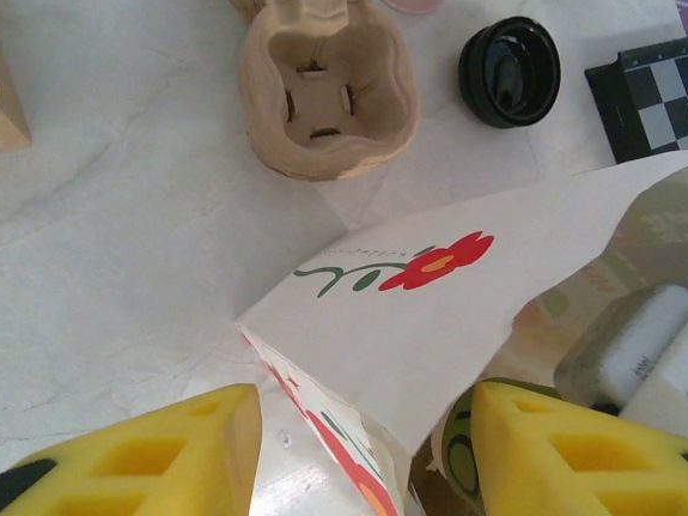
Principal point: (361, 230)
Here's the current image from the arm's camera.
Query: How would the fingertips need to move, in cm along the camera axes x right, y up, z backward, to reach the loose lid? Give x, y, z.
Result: (12.9, 17.4, -31.8)
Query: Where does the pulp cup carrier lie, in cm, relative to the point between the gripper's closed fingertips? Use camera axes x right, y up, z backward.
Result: (-2.5, 13.5, -23.3)
